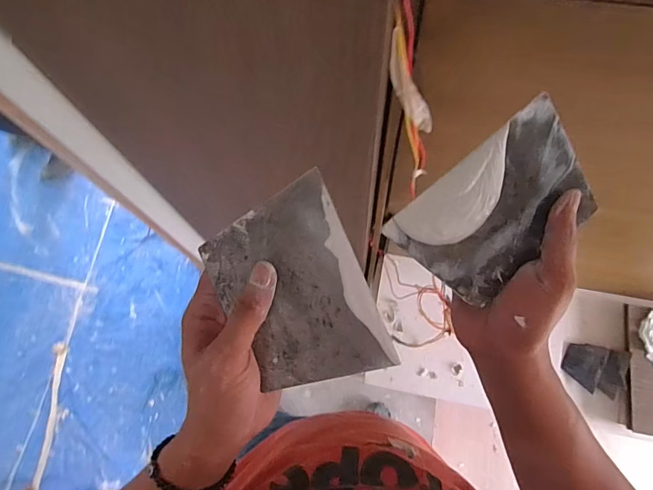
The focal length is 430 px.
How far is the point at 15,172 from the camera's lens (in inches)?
94.16

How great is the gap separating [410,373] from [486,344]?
0.981 meters

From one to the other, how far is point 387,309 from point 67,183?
6.369ft

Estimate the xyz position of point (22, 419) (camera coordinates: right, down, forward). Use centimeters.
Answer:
(-140.4, 80.7, 201.5)

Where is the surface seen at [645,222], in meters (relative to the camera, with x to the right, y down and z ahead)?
(1.107, -0.078, 1.448)

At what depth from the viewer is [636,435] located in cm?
115.7

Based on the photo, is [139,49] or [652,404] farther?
[652,404]

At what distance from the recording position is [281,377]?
300mm

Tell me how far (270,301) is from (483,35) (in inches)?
50.10

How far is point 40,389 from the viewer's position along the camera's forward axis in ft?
6.637

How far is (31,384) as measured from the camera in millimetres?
2064

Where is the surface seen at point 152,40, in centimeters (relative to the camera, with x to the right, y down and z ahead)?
(-19.4, -22.9, 48.4)

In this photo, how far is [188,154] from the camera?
28.86 inches

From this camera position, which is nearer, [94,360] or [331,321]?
[331,321]

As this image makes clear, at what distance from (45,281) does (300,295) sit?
2.421 meters

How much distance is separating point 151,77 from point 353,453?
0.512 m

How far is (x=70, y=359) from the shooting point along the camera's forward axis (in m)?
2.062

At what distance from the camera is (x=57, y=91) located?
651 mm

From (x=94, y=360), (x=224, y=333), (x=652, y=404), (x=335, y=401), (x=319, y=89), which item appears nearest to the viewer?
(x=224, y=333)

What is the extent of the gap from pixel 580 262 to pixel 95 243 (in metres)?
2.281

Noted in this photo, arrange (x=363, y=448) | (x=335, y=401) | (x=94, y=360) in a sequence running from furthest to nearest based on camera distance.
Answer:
1. (x=94, y=360)
2. (x=335, y=401)
3. (x=363, y=448)

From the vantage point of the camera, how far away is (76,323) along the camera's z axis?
2.127 m

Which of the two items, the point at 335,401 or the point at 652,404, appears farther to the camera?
the point at 335,401
